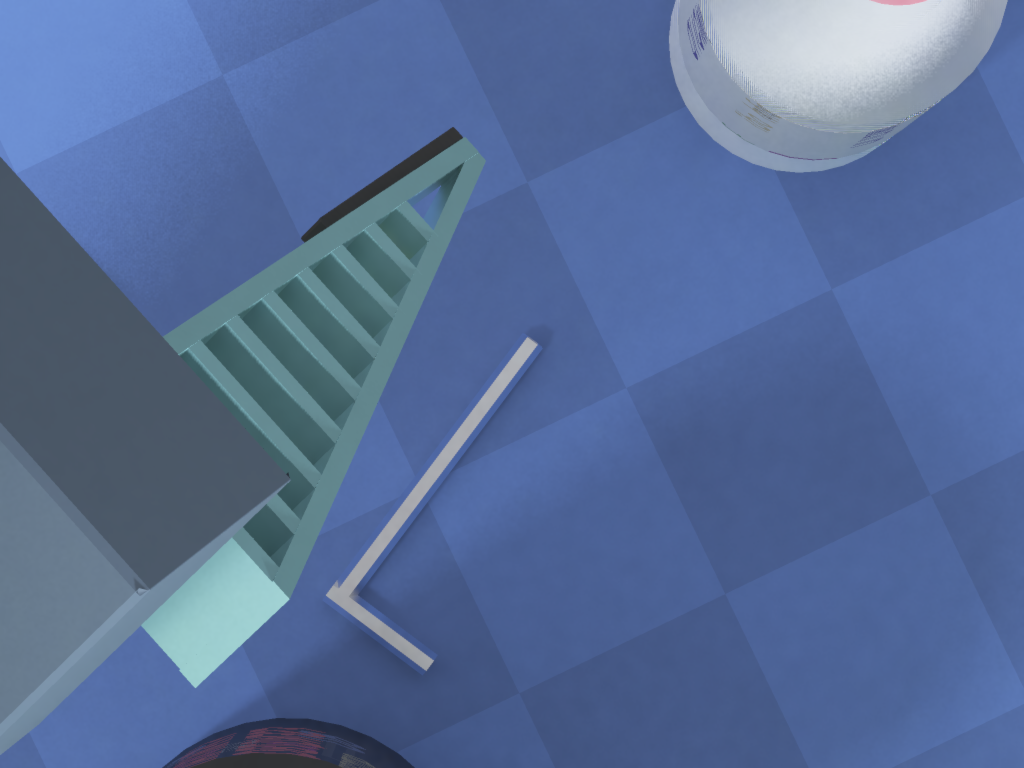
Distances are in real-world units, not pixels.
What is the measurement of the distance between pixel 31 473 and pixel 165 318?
1.608 feet

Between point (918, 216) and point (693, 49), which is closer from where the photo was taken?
point (693, 49)

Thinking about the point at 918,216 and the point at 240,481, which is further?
the point at 918,216

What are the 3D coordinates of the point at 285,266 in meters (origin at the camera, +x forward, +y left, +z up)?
(0.593, 0.031, 0.016)

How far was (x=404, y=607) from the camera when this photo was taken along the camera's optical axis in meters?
0.991

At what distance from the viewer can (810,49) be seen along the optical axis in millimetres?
832

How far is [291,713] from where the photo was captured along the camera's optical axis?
3.247 ft

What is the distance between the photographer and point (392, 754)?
3.179ft

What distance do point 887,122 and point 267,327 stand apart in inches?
11.82

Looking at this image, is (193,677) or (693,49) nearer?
(193,677)

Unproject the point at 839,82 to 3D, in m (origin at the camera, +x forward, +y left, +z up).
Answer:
(0.840, -0.063, 0.058)

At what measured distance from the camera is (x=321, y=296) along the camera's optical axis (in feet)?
1.952

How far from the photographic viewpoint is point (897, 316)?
39.13 inches

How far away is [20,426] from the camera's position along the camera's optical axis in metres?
0.505

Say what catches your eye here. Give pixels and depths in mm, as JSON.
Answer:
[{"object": "hex key", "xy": [413, 506], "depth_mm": 986}]

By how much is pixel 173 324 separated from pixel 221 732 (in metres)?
0.094

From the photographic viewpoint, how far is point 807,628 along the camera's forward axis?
39.06 inches

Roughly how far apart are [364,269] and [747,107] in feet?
0.990
